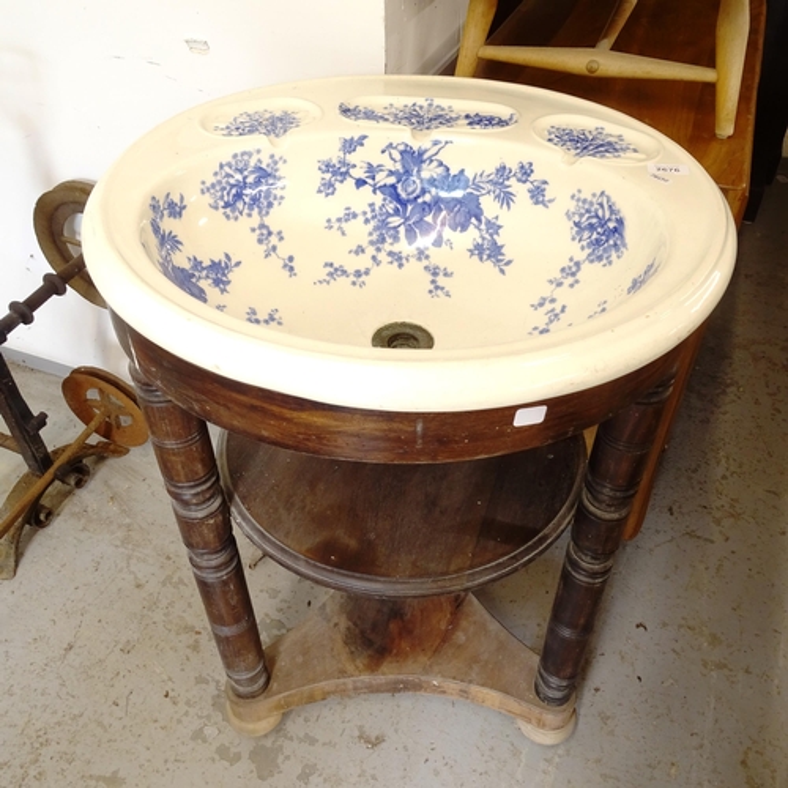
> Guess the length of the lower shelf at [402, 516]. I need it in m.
Around 0.39m long.
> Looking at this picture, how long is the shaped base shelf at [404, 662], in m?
I'd put the shaped base shelf at [404, 662] at 0.46m.
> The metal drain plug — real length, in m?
It's 0.07m long.
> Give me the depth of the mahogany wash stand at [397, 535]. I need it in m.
1.27m.
